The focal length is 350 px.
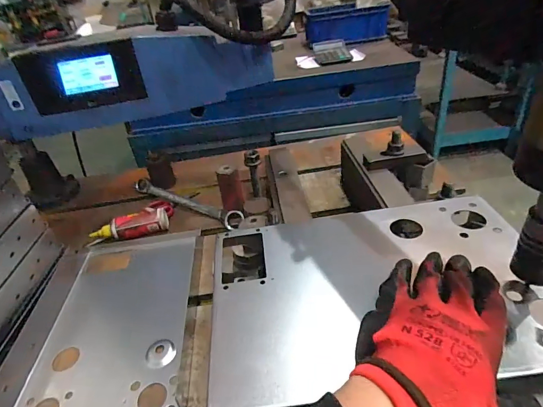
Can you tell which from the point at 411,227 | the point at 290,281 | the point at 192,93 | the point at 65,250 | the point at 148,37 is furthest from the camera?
the point at 192,93

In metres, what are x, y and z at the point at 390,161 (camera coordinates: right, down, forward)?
(0.188, -0.066, 0.570)

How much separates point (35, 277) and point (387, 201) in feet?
1.636

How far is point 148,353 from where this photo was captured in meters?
0.433

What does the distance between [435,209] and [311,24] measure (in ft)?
3.910

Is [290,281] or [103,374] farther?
[103,374]

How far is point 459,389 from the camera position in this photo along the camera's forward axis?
8.40 inches

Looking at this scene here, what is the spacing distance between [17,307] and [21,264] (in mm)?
56

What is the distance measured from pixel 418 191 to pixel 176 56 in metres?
0.483

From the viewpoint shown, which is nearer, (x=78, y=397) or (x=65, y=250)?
(x=78, y=397)

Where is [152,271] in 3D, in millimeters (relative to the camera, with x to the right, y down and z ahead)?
(-187, 108, 553)

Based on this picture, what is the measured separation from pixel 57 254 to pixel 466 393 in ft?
1.762

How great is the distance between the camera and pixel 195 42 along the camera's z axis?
2.111 ft

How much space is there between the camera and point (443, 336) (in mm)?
237

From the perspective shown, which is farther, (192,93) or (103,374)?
(192,93)

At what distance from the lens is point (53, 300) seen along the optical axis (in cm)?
49.8

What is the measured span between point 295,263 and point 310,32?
1277mm

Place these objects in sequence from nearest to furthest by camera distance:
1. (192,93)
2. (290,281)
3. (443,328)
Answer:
(443,328), (290,281), (192,93)

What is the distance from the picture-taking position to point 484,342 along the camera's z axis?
0.234m

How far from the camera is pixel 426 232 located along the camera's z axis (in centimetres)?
37.5

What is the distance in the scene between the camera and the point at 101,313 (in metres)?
0.490

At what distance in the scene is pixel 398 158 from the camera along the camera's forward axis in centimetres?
56.3

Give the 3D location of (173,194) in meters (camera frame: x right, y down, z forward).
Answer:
(-0.194, -0.017, 0.699)
